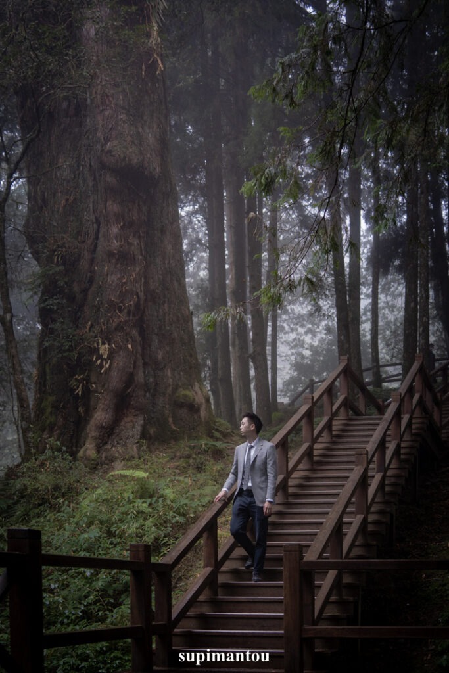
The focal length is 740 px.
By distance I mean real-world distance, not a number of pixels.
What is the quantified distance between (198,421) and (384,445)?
6.47m

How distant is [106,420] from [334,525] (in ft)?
27.2

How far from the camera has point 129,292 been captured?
52.3ft

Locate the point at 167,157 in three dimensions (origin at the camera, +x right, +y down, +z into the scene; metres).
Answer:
(-1.38, -4.31, 17.70)

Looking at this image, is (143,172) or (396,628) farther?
(143,172)

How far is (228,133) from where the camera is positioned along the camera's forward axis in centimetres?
2662

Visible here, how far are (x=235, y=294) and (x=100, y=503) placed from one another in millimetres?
12854

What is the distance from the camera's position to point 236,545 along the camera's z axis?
881cm

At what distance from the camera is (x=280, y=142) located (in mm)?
24344

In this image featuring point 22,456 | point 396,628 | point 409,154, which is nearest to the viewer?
point 396,628

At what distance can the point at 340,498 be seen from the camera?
325 inches

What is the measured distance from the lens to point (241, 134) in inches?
994

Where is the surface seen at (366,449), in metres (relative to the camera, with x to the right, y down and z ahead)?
(1.83, 1.46, 9.49)

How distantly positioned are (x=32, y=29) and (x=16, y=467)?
905 centimetres

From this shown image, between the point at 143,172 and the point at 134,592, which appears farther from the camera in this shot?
the point at 143,172

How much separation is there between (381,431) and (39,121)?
983 centimetres

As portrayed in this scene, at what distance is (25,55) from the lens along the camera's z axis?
15367 millimetres

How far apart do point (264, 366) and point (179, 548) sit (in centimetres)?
1523

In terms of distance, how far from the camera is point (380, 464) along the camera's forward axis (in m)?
10.4

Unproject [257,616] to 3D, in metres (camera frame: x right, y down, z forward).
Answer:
(0.34, 2.89, 7.59)

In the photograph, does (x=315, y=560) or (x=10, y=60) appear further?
(x=10, y=60)

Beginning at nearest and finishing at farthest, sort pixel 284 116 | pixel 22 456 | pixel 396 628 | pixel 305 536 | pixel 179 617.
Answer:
pixel 396 628 < pixel 179 617 < pixel 305 536 < pixel 22 456 < pixel 284 116

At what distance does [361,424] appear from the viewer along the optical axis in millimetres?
13461
